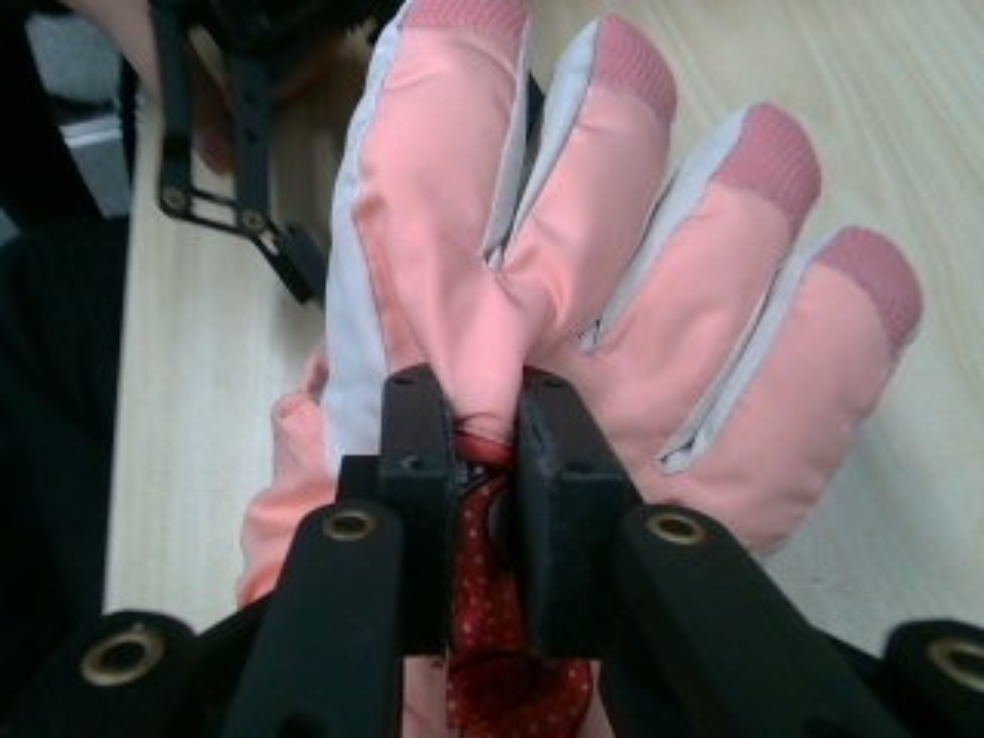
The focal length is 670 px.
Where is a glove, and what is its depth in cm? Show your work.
Pixel: (724, 336)
Edge pixels: (330, 284), (854, 423)
Apparent size = √((854 − 330)² + (423 − 284)²) = 542 px
Actual size ≈ 8.3 cm
Depth = focal length × actual size / apparent size = 670 × 8.3 / 542 = 10.3 cm
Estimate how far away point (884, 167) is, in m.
0.215
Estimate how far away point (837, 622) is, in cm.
16.6
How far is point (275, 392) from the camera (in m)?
0.218
